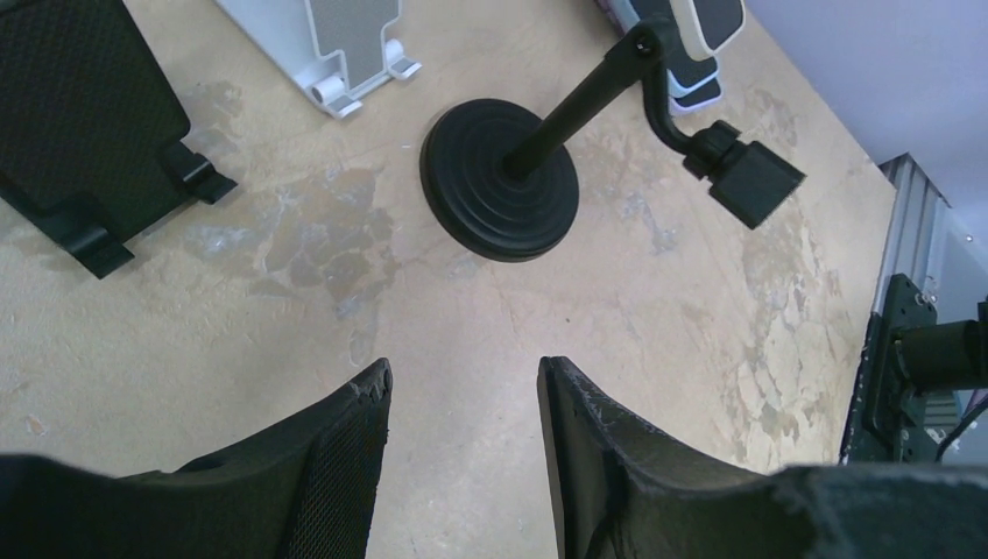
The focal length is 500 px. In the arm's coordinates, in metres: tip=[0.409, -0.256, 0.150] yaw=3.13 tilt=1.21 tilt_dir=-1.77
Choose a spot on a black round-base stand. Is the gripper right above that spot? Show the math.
Black round-base stand: at (506, 214)
Spot straight below the gripper: (375, 407)
Offset right in the picture: about 0.067 m
Offset up in the picture: about 0.119 m
Picture right, in the arm's axes = (cos(yaw), sin(yaw)) = (cos(3.13), sin(3.13)) = (-1.000, 0.012)
Picture up, in the arm's axes = (-sin(yaw), cos(yaw)) = (-0.012, -1.000)
Move = offset right * picture right + offset up * picture up = 0.067 * (-1.000, 0.012) + 0.119 * (-0.012, -1.000) = (-0.068, -0.118) m
New position = tip + move = (0.409, -0.256) + (-0.068, -0.118) = (0.341, -0.374) m
Length of the move = sqrt((-0.068)^2 + (-0.118)^2) = 0.136 m
Lined up (within 0.02 m)? 0.136 >= 0.02, so no
